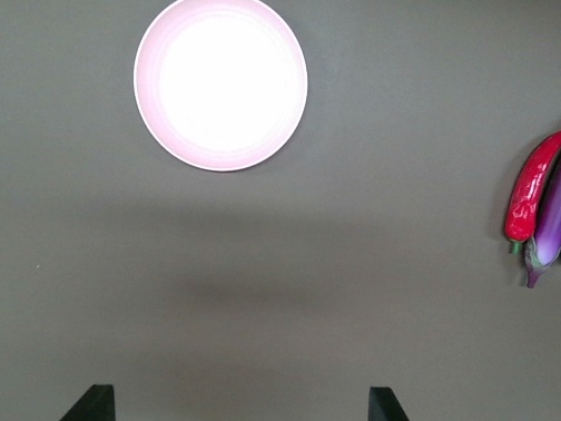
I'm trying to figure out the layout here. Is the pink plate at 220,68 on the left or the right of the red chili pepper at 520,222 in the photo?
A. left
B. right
A
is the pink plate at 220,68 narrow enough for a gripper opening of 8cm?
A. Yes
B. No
B
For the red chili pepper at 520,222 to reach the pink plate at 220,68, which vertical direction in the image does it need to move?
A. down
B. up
B
